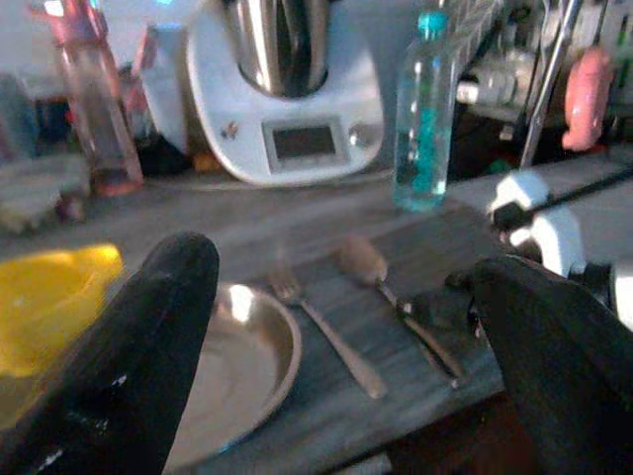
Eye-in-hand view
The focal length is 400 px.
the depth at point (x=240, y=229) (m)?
approximately 0.483 metres
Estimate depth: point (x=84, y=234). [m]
approximately 0.486 metres
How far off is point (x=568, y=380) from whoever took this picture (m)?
approximately 0.065 metres
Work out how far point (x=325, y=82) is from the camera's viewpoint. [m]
approximately 0.642 metres
